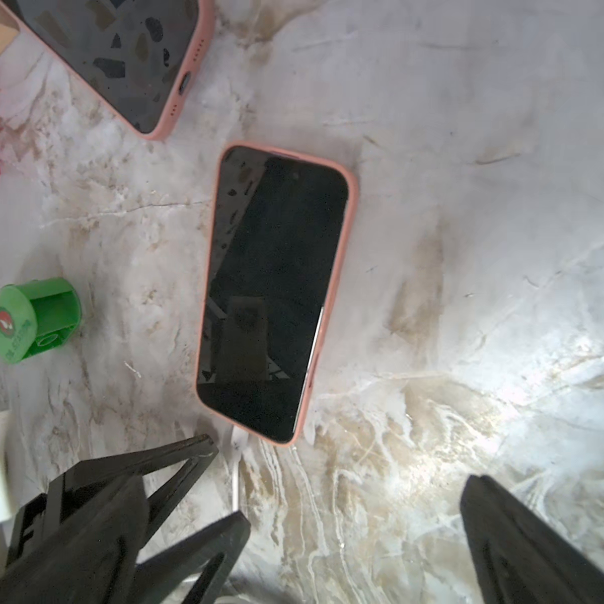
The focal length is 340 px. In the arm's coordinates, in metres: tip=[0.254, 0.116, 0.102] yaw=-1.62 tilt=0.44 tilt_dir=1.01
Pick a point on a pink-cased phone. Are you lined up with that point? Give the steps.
Pink-cased phone: pixel (318, 336)
Where the gripper would land: (376, 360)
Gap right in the picture: about -0.030 m
Gap up in the picture: about 0.012 m
Picture right, in the arm's axes = (cos(yaw), sin(yaw)) = (cos(-1.62), sin(-1.62)) = (-0.049, -0.999)
Picture up, in the arm's axes = (-sin(yaw), cos(yaw)) = (0.999, -0.049)
Move = gap right * picture right + gap up * picture up = -0.030 * (-0.049, -0.999) + 0.012 * (0.999, -0.049) = (0.013, 0.029) m
Goal = tip + move = (0.254, 0.116) + (0.013, 0.029) = (0.267, 0.145) m
Length of the move = sqrt(0.013^2 + 0.029^2) = 0.032 m
Lined up (within 0.02 m)? 0.032 >= 0.02, so no
